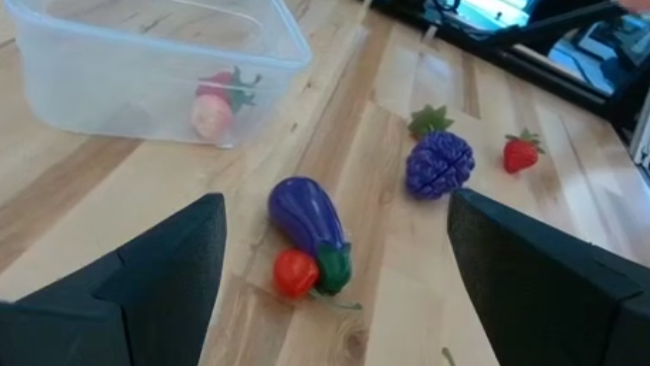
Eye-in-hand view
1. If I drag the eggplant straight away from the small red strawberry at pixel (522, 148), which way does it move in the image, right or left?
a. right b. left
b
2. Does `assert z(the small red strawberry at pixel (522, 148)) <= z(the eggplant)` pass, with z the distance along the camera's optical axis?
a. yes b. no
b
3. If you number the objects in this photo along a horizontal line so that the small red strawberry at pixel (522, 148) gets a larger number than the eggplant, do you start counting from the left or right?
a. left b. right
a
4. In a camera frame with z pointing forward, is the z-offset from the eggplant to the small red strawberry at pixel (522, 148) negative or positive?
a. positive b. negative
a
